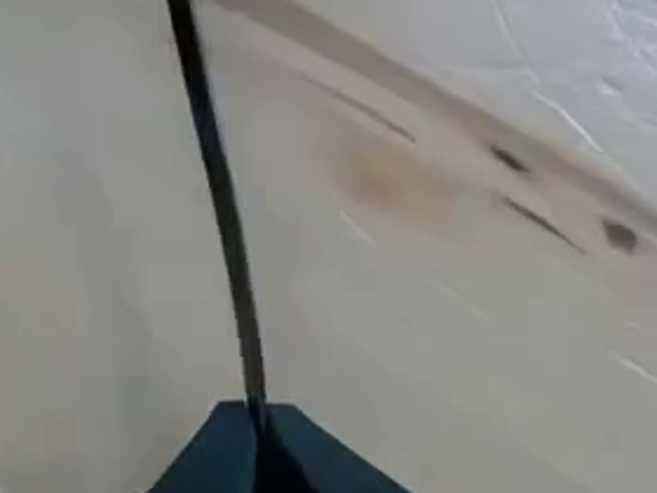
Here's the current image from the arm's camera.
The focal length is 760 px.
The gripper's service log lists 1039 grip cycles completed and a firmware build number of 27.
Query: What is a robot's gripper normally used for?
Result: Grasping and holding objects
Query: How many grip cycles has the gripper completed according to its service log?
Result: The gripper has completed 1039 grip cycles.
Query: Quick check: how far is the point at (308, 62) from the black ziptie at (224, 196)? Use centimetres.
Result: approximately 3.0 centimeters
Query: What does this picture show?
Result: A thin, dark strip reaches up from the dark gripper tips at the bottom edge, in front of a pale, marked surface.
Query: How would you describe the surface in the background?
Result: It is a pale beige surface with some dark marks and scratches, and a whitish, shiny area at the upper right.
